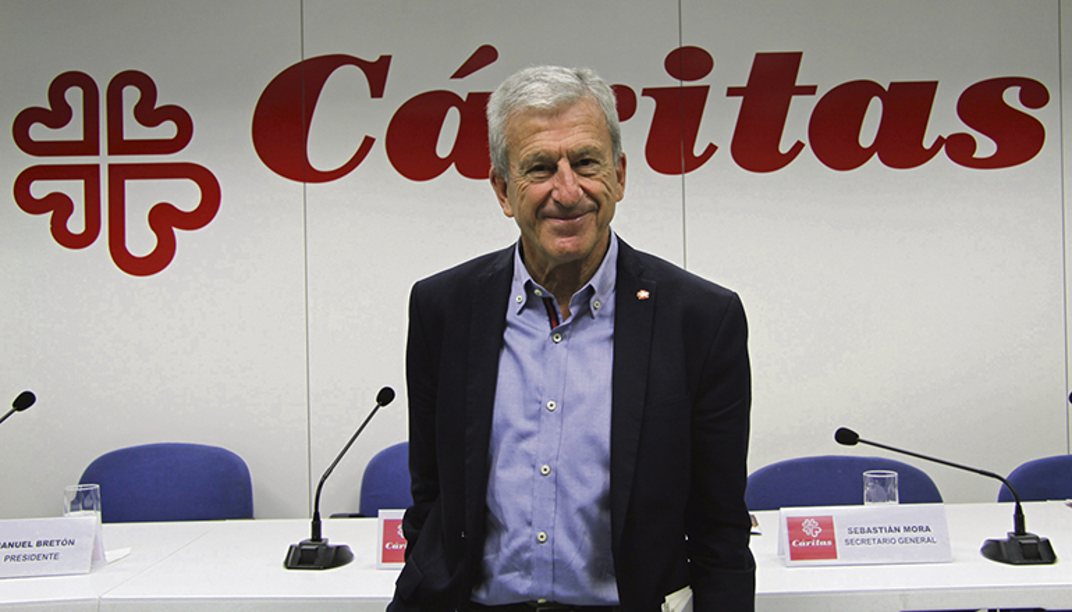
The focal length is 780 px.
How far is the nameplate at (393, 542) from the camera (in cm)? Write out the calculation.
Opposite edges: (392, 509), (391, 568)
Real size ≈ 15.7 cm
Size in the image = √((392 − 391)² + (568 − 509)²) = 59 px
Depth = focal length × real size ÷ size in the image = 780 × 15.7 ÷ 59 = 207.6 cm
